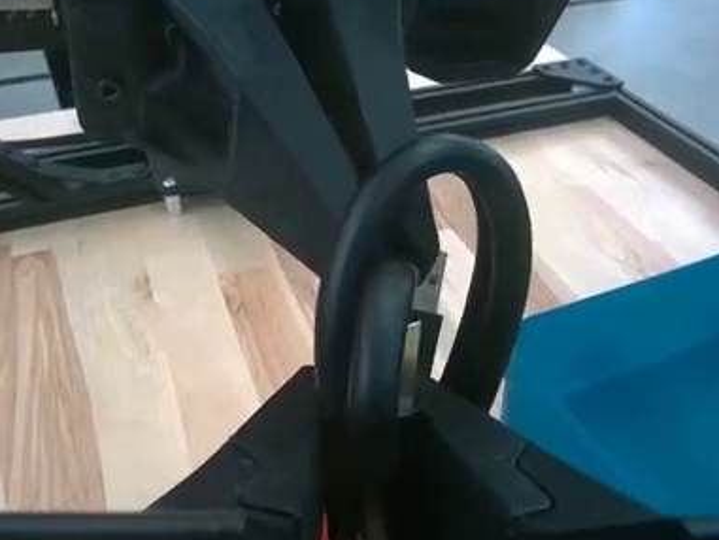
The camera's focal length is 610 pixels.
Q1. Can you estimate how far point <291, 267> is from the teal tray @ <716, 393>?
A1. About 266 millimetres.

Q2. Say whether point <225, 242> sits closer to the lens than the teal tray @ <716, 393> does. Reply YES or NO.
A2. NO.

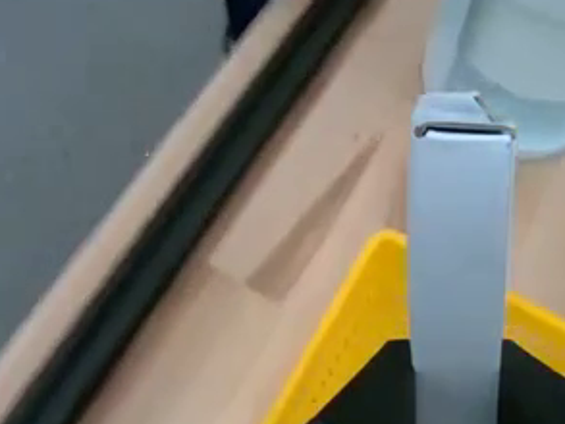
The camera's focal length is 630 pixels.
Q3. Can you estimate how far the white bar @ <457, 326> is from the yellow tray @ <338, 353>?
A3. About 160 millimetres.

Q4. Say whether the white bar @ <457, 326> sits closer to the lens than the yellow tray @ <338, 353> does. Reply YES or NO.
A4. YES.

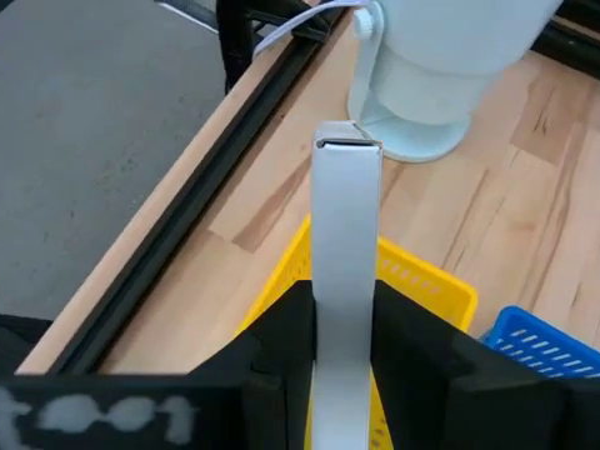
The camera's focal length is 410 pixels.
Q5. Can you estimate how far the flat white bar @ <346, 238> is from the yellow tray @ <423, 281>?
A5. About 174 millimetres.

Q6. Say whether the yellow tray @ <423, 281> sits closer to the lens than the flat white bar @ <346, 238> does. Reply YES or NO.
A6. NO.

